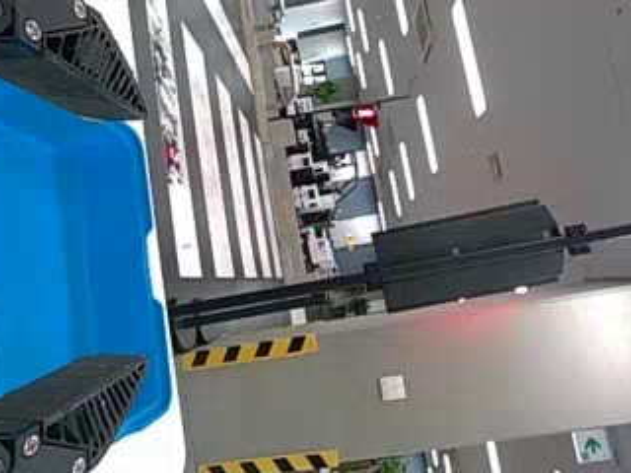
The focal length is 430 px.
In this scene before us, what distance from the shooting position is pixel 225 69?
16.424 feet

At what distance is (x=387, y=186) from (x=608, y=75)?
4.06 metres

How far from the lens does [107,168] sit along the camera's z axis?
48.6cm

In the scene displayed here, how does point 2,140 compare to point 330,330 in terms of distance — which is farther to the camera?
point 330,330

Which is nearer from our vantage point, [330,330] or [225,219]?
[330,330]

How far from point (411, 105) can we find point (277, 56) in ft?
7.29

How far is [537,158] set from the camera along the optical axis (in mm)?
3490

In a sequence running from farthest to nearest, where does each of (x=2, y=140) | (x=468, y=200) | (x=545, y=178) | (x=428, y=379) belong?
(x=468, y=200)
(x=545, y=178)
(x=428, y=379)
(x=2, y=140)

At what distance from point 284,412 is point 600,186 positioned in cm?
240.6

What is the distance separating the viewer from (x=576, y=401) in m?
2.25

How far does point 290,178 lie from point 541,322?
16.608 feet

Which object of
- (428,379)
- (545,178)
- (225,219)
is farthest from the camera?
(225,219)

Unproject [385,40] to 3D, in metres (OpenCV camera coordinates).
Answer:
(1.001, -2.826, 6.158)

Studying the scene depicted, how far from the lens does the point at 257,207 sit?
5.55 m

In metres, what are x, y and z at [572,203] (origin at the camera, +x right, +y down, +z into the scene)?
(1.834, -0.233, 3.094)

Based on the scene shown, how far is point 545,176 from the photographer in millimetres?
3422

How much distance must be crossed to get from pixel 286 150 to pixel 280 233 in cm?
134.4

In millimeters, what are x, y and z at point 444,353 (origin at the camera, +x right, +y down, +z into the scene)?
(695, 634, 2332)

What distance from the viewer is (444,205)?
6.12 m

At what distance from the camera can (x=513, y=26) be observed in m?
3.48

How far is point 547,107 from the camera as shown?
321.7 cm

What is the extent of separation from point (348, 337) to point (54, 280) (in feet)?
6.82

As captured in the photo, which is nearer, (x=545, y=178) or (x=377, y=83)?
(x=545, y=178)
